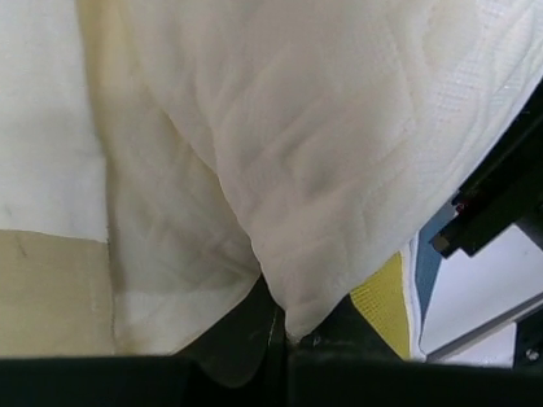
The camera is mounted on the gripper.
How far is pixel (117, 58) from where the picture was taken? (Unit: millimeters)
The image puts pixel (117, 58) at a depth of 181 millimetres.
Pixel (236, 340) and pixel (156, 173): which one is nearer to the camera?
In this photo, of pixel (236, 340) and pixel (156, 173), the one closer to the camera is pixel (236, 340).
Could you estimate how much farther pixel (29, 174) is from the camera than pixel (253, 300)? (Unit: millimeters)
How much farther pixel (29, 174) is than pixel (253, 300) from the camera: 86 millimetres.
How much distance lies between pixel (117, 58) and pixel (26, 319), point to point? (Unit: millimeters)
The real-world distance between pixel (117, 58) and pixel (26, 319) is approximately 111 millimetres.
